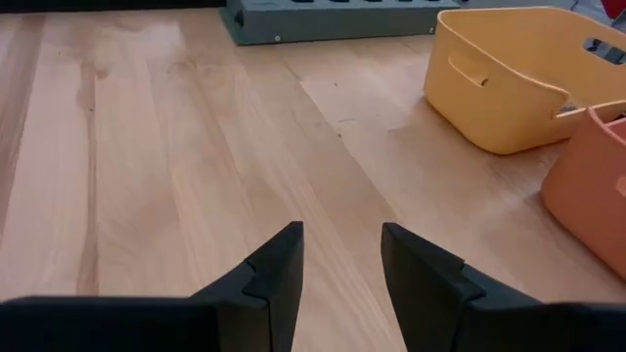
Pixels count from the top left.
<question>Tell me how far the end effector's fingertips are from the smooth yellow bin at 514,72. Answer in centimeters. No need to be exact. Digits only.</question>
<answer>20</answer>
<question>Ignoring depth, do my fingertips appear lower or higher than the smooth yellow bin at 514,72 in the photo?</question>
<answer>lower</answer>
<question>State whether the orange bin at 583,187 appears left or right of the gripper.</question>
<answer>right</answer>
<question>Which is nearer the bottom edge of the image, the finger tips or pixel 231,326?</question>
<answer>pixel 231,326</answer>
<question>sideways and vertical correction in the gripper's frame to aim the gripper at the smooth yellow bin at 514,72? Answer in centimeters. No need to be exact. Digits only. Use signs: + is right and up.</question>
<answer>(13, 5)</answer>
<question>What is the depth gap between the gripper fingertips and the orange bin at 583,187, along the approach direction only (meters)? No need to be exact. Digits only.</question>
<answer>0.10</answer>
